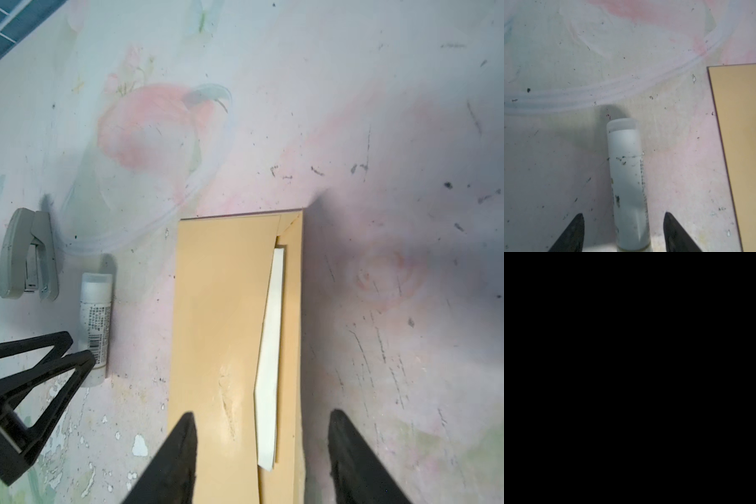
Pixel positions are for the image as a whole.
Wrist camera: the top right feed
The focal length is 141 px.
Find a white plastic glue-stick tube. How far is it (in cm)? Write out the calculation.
Position in the image: (628, 185)
Endpoints: (611, 186), (644, 183)
Apparent span = sqrt((644 - 611)^2 + (186 - 183)^2) = 33 px
Real span: about 2.3 cm
Depth = focal length * real span / apparent span = 141 * 2.3 / 33 = 9.8 cm
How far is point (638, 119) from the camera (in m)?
0.127
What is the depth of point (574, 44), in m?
0.128
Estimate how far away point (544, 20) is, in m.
0.127
